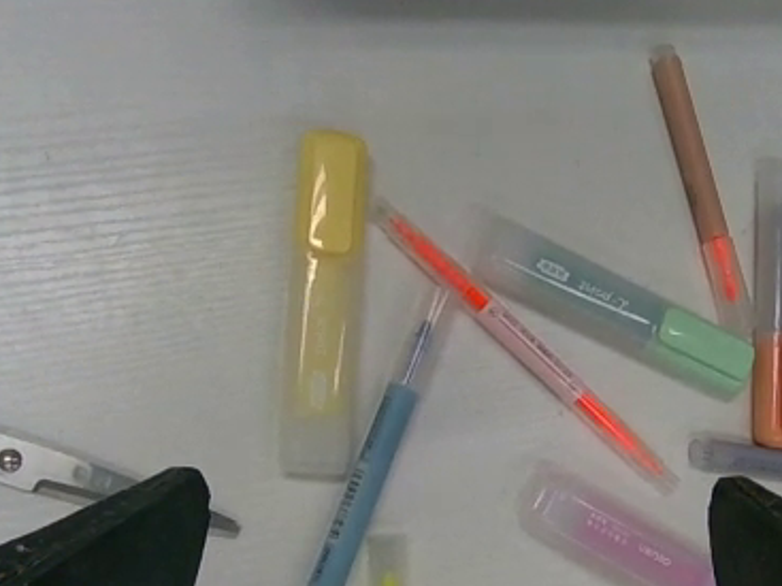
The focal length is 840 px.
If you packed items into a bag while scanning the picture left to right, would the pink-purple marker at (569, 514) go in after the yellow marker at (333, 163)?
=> yes
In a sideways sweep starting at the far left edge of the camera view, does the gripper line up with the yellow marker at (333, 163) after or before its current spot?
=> before
